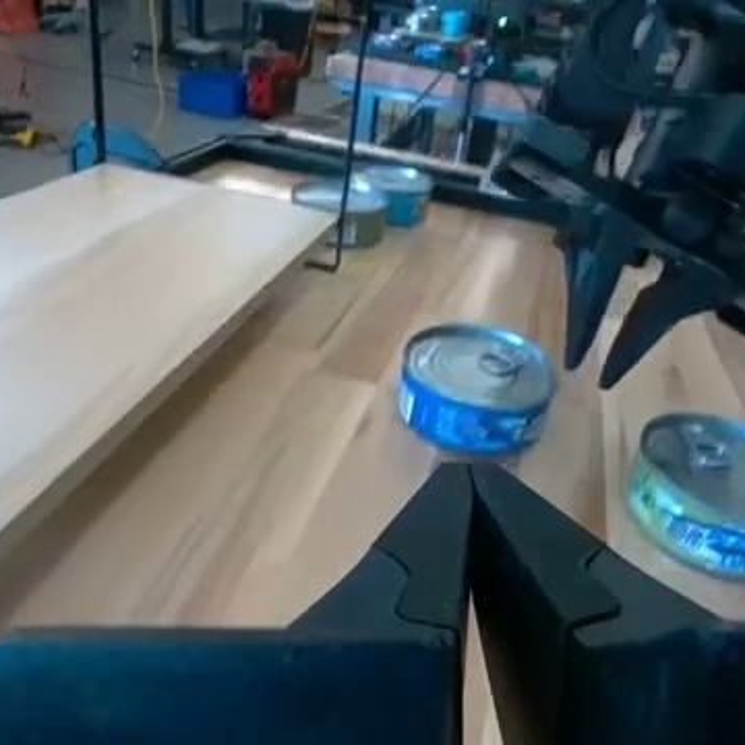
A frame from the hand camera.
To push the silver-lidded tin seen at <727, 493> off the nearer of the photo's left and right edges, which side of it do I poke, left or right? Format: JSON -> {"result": "left"}
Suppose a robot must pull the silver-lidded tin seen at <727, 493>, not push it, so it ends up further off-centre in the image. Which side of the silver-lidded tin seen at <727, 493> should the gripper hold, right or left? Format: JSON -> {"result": "right"}
